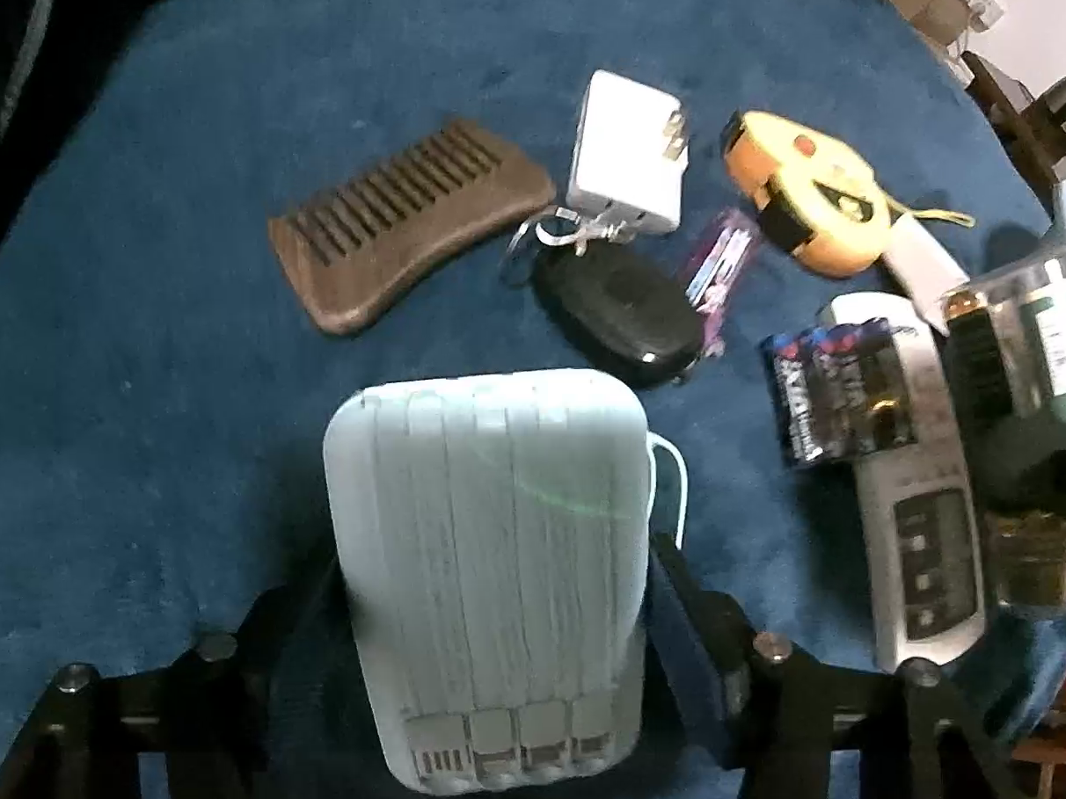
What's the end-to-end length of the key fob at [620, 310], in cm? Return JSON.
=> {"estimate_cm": 5.2}
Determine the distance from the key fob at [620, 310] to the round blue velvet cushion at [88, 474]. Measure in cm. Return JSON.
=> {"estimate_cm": 16.7}
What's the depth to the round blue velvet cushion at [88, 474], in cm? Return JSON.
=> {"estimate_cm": 12.8}
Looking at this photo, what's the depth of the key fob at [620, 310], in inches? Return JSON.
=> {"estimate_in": 6.0}
